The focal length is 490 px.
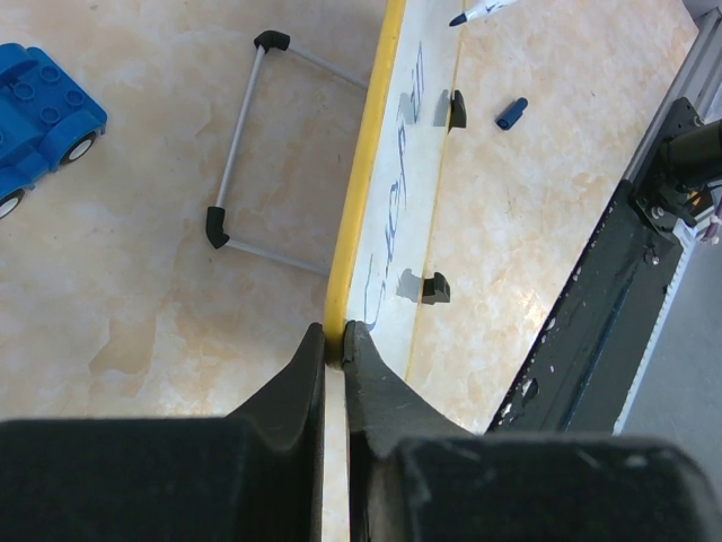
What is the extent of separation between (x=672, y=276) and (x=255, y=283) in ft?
1.570

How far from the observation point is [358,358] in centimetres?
11.4

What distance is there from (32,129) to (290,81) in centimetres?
17.0

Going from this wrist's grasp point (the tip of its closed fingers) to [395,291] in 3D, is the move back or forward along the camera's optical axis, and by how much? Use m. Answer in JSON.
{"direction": "forward", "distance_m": 0.072}

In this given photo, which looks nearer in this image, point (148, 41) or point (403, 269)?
point (403, 269)

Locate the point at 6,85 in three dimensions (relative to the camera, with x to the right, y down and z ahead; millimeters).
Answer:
(-178, -93, 233)

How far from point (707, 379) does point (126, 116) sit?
628 millimetres

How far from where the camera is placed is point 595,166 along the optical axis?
51.3 cm

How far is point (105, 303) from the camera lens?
26.1 cm

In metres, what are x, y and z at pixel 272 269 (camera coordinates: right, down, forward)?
(-0.058, -0.001, 0.314)

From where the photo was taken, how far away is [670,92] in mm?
618

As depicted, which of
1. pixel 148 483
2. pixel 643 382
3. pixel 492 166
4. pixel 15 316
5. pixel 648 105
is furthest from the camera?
pixel 648 105

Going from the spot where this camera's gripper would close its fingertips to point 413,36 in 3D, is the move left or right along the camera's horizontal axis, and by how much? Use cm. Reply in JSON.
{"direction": "right", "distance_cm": 2.6}

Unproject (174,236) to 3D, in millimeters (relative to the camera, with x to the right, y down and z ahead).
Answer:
(-111, -20, 285)

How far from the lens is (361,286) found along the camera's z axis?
151 mm

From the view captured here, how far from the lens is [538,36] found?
1.631 feet

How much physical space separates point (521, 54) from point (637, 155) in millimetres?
190

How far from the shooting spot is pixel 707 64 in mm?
676

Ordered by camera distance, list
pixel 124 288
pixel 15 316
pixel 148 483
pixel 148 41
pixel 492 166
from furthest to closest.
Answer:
pixel 492 166 → pixel 148 41 → pixel 124 288 → pixel 15 316 → pixel 148 483

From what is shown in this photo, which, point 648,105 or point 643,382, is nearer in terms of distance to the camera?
point 643,382

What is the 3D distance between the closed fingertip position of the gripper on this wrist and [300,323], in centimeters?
17.3

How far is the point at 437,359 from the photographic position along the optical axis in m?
0.374

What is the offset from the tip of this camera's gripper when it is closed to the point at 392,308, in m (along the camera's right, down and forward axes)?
(0.021, -0.003, 0.069)

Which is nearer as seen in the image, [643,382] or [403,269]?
[403,269]

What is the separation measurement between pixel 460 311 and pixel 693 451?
0.334 metres

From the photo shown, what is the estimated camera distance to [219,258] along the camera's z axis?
0.297 metres

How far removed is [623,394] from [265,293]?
36.9cm
